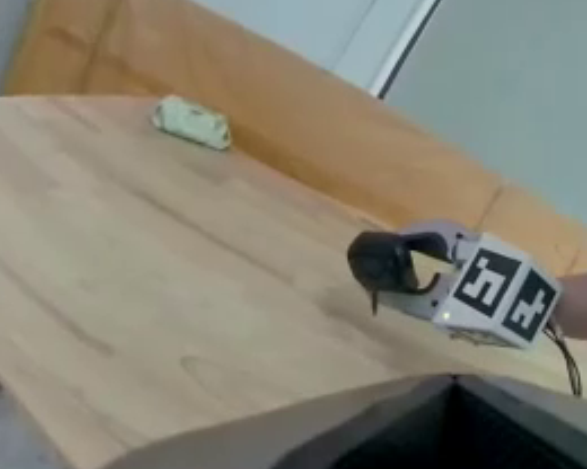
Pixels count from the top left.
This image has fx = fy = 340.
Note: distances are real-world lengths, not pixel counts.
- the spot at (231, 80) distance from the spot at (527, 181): 0.874 meters
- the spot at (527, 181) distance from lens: 0.838 meters
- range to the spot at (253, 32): 0.807 meters
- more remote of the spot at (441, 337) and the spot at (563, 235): The spot at (563, 235)
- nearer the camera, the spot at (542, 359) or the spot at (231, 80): The spot at (542, 359)
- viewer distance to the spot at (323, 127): 0.808 meters
